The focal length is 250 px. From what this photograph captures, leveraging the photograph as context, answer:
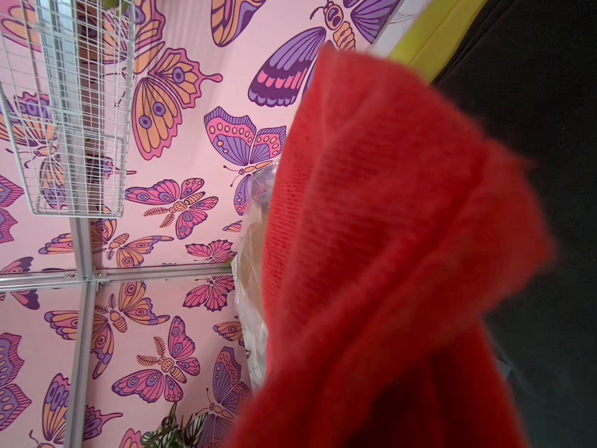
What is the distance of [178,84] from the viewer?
0.42m

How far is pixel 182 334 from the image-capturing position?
807 mm

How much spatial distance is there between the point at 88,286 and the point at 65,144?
0.48 metres

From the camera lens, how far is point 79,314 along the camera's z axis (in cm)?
69.7

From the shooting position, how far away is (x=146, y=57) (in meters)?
0.38

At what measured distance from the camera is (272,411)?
6.1cm

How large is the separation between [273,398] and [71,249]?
0.83 m

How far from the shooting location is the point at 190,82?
0.42 meters

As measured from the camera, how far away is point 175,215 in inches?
26.81

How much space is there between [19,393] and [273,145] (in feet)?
2.49

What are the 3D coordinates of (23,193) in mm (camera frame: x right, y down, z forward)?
(-522, -54, 510)

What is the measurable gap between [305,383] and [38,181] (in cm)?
66.2

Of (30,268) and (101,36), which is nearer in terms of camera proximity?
(101,36)

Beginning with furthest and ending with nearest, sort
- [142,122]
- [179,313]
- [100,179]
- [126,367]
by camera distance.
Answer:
[179,313]
[126,367]
[100,179]
[142,122]

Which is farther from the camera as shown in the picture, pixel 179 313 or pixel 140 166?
pixel 179 313

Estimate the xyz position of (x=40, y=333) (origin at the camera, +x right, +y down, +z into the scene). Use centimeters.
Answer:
(-63.1, 25.1, 66.3)

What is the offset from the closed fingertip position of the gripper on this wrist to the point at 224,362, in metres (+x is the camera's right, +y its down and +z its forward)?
(-0.237, 0.359, 0.723)

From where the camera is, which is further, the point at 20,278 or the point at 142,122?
the point at 20,278

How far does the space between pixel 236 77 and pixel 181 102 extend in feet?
0.34

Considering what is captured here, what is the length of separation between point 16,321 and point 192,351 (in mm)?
412

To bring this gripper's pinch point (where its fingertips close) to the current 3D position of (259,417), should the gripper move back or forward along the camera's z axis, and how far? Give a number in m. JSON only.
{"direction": "back", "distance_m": 0.034}

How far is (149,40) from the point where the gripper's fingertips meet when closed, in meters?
0.45

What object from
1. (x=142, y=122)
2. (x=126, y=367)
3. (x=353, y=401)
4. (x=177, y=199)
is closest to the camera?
(x=353, y=401)

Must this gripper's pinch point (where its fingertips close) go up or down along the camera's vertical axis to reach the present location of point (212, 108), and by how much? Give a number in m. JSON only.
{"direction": "up", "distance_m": 0.247}

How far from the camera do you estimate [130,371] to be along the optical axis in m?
0.70

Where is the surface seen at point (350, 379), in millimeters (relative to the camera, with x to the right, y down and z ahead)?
(13, 35, 61)

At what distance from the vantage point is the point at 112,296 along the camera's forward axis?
771 millimetres
